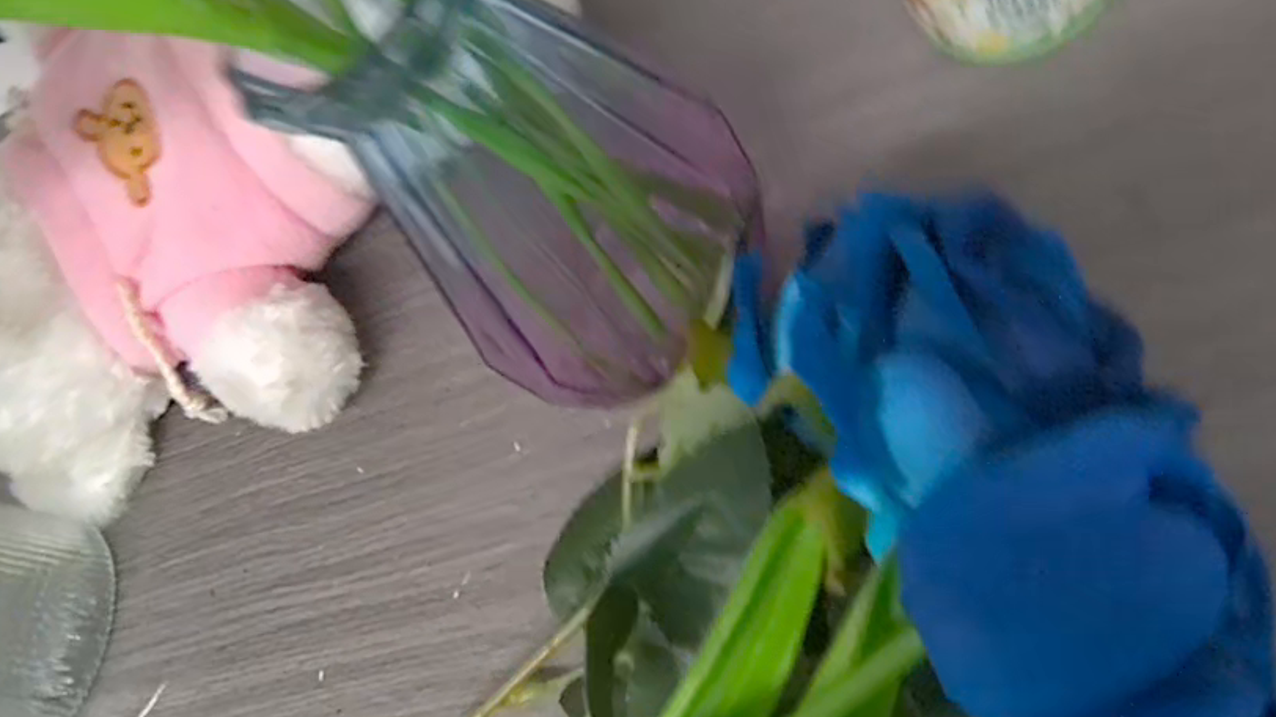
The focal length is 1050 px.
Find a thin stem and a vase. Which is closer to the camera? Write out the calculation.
Thin stem: pixel (557, 639), depth ≈ 28.8 cm
Vase: pixel (568, 186), depth ≈ 24.2 cm
Compare the depths: 24.2 < 28.8
Closer: vase
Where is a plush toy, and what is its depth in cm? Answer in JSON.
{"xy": [85, 285], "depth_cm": 37.0}
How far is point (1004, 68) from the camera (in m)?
0.297
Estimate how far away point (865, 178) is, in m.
0.305
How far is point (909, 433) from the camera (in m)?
0.175
